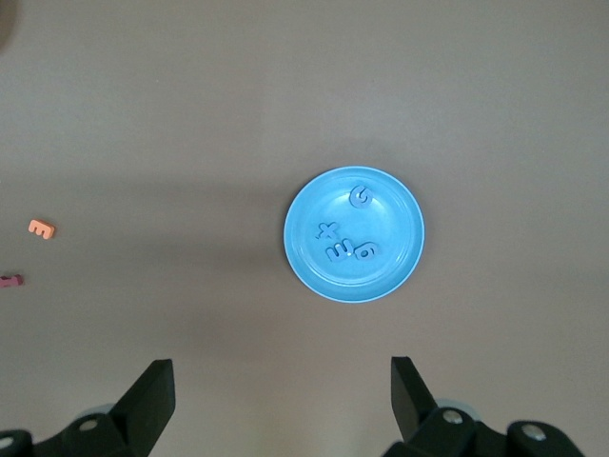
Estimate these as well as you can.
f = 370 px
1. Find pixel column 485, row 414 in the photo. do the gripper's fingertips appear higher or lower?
The gripper's fingertips are higher in the photo.
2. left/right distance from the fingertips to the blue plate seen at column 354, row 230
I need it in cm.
It's 8.4 centimeters to the right.
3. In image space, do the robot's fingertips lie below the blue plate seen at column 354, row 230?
Yes.
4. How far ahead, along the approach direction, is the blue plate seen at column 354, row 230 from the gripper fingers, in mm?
Around 380 millimeters forward.
